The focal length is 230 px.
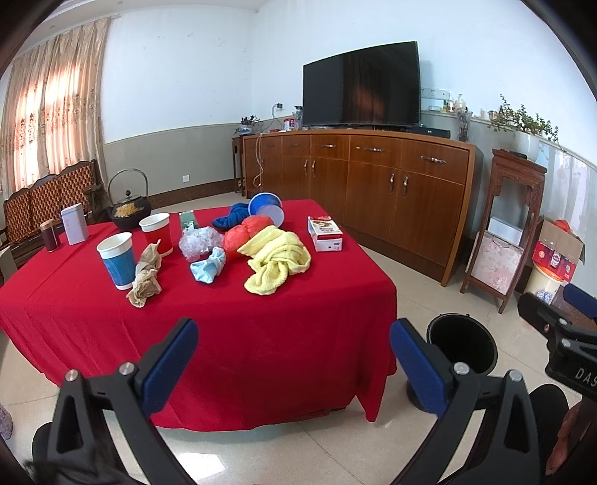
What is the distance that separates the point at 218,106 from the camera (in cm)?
242.6

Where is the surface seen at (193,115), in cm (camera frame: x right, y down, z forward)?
(-124.4, -176.4, 230.1)

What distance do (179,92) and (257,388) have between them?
312.0cm

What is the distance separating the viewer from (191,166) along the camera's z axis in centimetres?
258.4

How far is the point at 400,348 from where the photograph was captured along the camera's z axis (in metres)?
0.096

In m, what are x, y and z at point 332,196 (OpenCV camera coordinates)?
(0.293, -0.420, 1.585)

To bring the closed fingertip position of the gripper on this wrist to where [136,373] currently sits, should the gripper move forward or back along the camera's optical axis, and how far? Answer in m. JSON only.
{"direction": "back", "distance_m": 0.069}

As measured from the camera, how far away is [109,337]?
0.290m

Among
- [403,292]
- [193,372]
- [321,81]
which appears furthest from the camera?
[321,81]

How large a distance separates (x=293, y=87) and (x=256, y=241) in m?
2.476

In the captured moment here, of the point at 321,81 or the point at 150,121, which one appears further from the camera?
the point at 150,121

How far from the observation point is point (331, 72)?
1479 mm

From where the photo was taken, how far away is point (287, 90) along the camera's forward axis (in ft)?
6.956

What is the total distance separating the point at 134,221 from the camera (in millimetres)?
587

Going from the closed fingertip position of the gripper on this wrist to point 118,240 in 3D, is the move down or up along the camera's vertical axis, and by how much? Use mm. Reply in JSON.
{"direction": "up", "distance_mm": 61}

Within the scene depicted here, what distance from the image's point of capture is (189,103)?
2198 millimetres

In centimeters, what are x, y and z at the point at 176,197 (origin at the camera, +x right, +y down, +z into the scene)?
(-149.2, -73.9, 262.9)

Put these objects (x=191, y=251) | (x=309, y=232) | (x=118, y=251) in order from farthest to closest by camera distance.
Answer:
(x=309, y=232)
(x=191, y=251)
(x=118, y=251)

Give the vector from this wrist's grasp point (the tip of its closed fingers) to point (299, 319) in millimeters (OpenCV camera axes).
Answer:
(11, 60, 196)

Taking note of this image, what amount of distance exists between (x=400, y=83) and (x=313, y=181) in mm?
1014

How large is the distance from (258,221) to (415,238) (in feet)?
3.499

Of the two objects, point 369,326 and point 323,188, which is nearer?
point 369,326

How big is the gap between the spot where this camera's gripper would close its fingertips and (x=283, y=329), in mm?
214

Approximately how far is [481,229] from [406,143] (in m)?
0.597

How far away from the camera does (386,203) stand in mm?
1251

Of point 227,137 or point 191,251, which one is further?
point 227,137

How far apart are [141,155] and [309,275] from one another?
2838 mm
